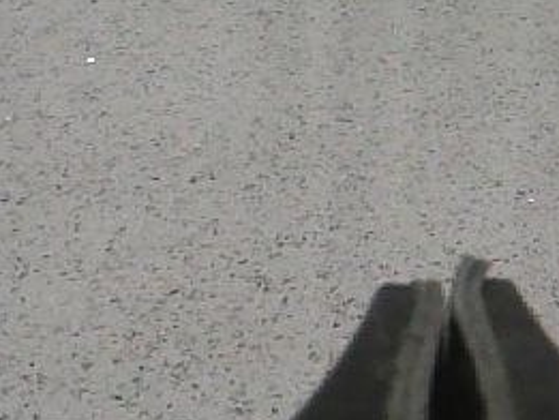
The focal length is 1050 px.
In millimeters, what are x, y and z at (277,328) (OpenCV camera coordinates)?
(0, 37, 342)

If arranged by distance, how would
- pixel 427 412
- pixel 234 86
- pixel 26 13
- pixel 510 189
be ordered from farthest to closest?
pixel 26 13, pixel 234 86, pixel 510 189, pixel 427 412

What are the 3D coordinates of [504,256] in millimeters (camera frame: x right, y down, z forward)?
(78, 17, 363)

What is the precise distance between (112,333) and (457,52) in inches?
8.23

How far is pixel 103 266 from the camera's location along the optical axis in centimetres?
36.9

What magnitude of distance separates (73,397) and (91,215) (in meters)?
0.082

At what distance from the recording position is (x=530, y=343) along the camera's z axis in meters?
0.100

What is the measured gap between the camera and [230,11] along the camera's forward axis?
0.502 metres

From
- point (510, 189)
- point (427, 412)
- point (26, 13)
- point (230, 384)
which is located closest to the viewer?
point (427, 412)

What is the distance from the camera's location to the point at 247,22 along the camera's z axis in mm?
493

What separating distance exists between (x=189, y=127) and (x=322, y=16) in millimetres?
105

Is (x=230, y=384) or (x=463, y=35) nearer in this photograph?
(x=230, y=384)

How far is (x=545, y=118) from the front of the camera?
424 millimetres

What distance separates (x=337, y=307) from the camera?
1.143 feet

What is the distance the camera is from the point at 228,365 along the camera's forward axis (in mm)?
332

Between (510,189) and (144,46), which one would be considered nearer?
(510,189)

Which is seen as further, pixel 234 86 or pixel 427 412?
pixel 234 86

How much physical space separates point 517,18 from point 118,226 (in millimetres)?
221

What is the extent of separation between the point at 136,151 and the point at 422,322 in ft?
1.048

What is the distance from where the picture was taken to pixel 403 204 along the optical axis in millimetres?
386

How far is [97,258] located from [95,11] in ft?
0.564

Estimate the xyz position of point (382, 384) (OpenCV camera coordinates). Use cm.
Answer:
(0.9, 1.5, 9.4)

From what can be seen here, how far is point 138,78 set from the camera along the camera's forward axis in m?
0.458
